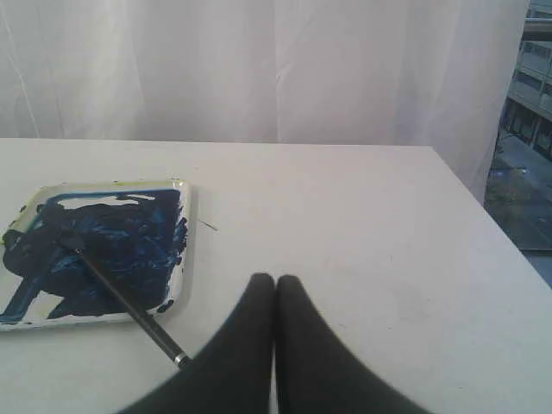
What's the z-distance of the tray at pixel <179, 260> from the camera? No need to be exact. 18 inches.
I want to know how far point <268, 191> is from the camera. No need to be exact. 24 inches.
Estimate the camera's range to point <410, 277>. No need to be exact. 17 inches.
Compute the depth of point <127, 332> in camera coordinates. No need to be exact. 15 inches.
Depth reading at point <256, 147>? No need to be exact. 29 inches.
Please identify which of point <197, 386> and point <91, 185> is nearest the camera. Point <197, 386>.
